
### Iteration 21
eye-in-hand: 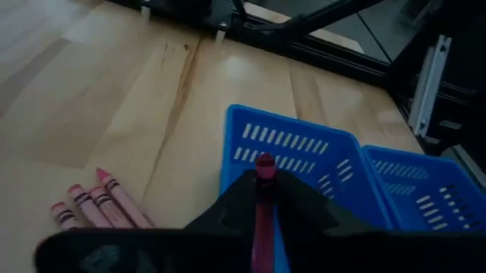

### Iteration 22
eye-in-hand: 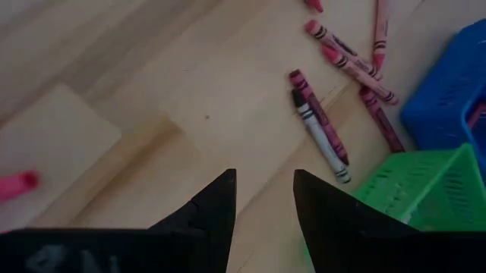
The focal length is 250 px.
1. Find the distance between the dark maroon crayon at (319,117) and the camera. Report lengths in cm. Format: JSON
{"answer_cm": 18.7}
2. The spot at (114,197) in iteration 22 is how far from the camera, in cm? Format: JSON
{"answer_cm": 14.4}
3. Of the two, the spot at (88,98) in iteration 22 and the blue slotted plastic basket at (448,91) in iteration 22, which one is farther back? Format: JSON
{"answer": "blue slotted plastic basket at (448,91) in iteration 22"}
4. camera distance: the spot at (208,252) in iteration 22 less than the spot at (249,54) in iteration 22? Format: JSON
{"answer": true}
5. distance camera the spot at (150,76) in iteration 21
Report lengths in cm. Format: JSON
{"answer_cm": 26.5}
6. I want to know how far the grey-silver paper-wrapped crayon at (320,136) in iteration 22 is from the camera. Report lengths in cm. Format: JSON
{"answer_cm": 19.1}
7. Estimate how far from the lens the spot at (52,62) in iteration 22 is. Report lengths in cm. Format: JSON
{"answer_cm": 12.7}
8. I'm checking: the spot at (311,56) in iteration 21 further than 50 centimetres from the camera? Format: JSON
{"answer": false}
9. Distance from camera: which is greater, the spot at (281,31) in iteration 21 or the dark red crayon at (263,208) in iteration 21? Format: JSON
{"answer": "spot at (281,31) in iteration 21"}
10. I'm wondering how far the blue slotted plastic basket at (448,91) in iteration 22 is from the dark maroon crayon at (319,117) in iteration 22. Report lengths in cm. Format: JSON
{"answer_cm": 11.3}
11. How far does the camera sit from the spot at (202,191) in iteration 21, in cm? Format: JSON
{"answer_cm": 19.5}
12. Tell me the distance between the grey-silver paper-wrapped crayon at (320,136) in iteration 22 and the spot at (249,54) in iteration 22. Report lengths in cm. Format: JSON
{"answer_cm": 8.2}
